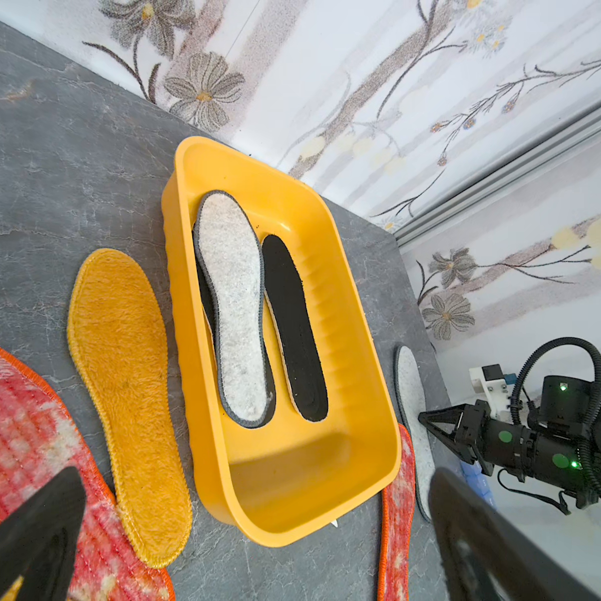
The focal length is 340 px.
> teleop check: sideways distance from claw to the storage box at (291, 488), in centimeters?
Right 3.1 centimeters.
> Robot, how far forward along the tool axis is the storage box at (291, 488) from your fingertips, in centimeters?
~15.1 centimeters.
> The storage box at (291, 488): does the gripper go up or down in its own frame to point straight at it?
Down.
